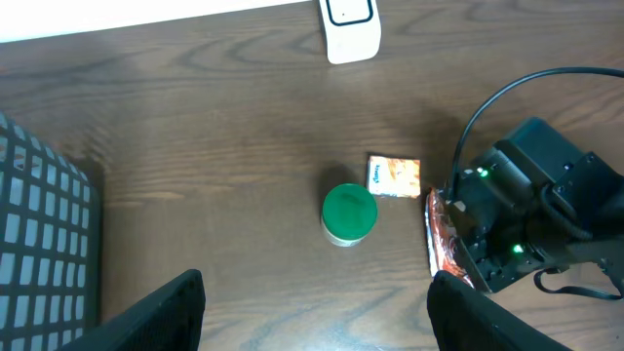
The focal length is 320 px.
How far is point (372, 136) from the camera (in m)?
0.50
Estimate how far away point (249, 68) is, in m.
0.54
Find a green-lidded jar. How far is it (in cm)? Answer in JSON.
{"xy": [349, 205], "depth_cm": 37.6}
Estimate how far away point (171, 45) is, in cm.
55.9
